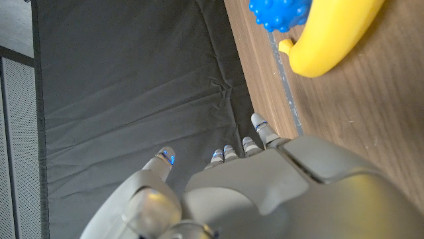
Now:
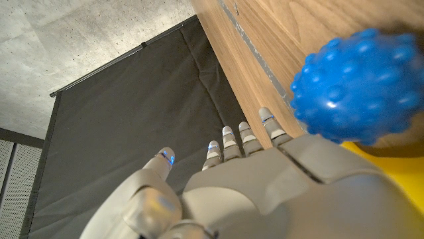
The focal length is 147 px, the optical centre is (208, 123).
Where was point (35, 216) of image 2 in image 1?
[46, 118]
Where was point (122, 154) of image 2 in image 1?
[116, 71]
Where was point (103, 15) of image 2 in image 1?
out of view
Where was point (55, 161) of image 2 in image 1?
[51, 73]
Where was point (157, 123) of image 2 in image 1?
[149, 43]
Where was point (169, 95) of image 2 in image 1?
[160, 12]
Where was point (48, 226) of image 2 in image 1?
[60, 126]
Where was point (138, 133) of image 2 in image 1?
[130, 51]
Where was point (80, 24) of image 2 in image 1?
out of view
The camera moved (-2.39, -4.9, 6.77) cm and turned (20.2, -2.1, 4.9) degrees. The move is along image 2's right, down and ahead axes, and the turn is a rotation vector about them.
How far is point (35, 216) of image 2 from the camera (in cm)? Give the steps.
Match in image 1: (46, 118)
Lens distortion: small, but non-square pixels can throw off triangulation
Depth ~ 52.0 cm
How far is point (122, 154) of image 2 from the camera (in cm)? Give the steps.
Match in image 1: (116, 71)
Lens distortion: small, but non-square pixels can throw off triangulation
Depth ~ 54.8 cm
